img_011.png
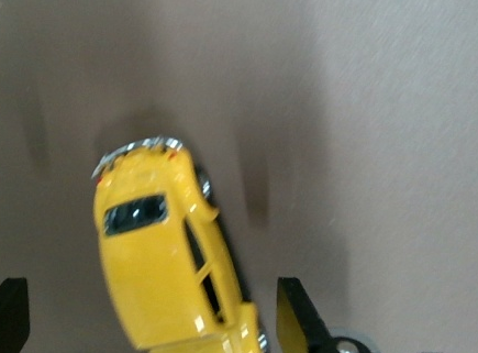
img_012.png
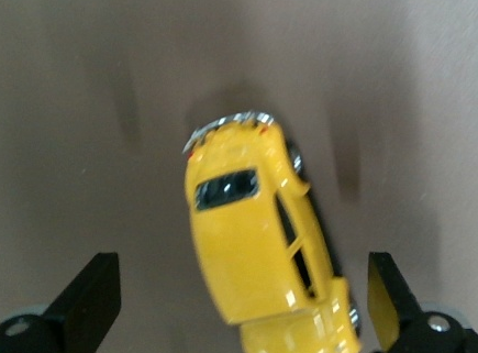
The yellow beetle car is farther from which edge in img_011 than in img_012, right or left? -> right
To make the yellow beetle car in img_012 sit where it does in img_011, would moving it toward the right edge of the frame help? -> no
